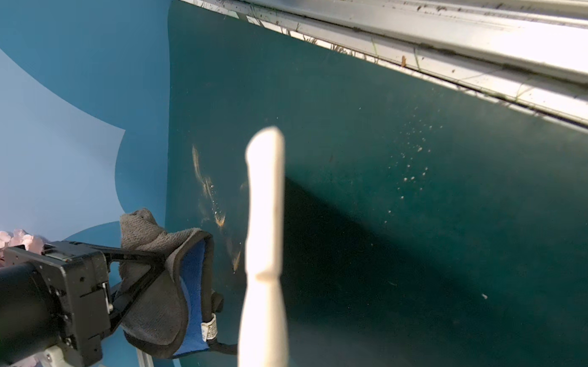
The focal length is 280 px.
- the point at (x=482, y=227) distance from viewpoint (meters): 0.140
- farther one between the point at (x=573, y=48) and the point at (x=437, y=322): point at (x=437, y=322)
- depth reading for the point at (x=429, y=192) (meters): 0.159
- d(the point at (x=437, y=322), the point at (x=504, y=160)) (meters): 0.082
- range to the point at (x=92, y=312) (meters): 0.145
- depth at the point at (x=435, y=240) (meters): 0.156
